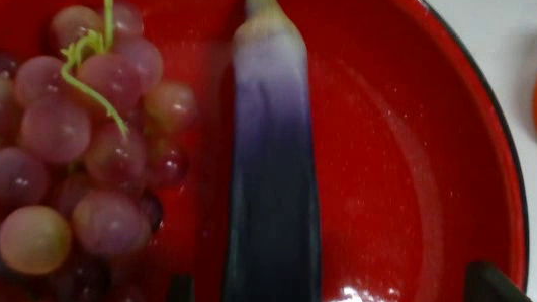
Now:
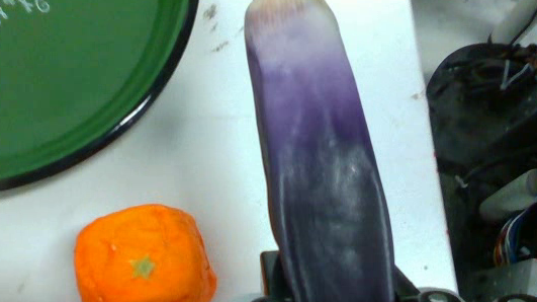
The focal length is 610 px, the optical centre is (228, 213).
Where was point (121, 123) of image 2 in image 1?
out of view
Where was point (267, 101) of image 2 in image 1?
moved
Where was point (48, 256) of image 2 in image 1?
[502, 43]
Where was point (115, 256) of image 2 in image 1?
out of view
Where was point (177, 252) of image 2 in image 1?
out of view
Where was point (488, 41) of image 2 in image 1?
out of view
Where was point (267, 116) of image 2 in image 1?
moved
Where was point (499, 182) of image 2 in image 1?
out of view
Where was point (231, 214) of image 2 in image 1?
out of view
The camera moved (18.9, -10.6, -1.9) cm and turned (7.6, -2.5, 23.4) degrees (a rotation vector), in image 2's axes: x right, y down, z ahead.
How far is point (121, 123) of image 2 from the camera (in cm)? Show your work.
Same point in image 1: out of view, so can't triangulate
Estimated depth ≈ 28.3 cm
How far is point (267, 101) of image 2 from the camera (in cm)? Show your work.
Same point in image 1: it moved, so can't triangulate
Estimated depth ≈ 16.8 cm
